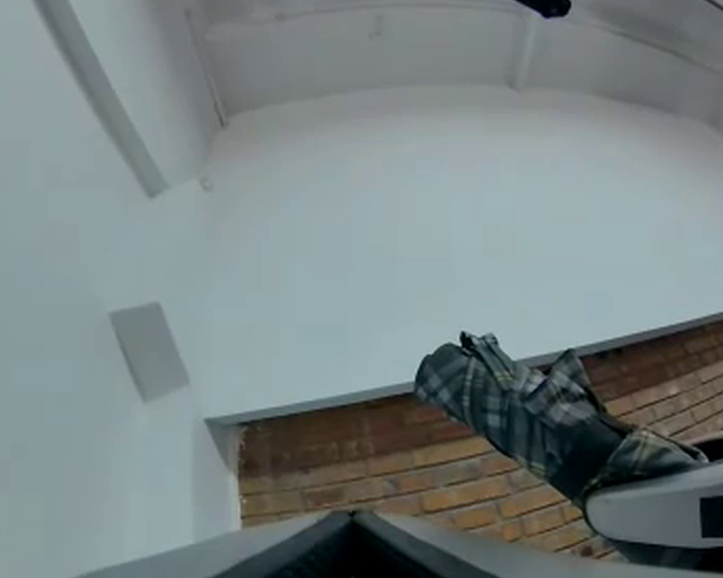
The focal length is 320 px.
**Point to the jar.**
Not found

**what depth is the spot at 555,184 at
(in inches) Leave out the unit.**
46.6

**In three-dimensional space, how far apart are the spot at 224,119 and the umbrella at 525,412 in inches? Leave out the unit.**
77.6

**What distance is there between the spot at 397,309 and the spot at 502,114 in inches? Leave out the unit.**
54.5

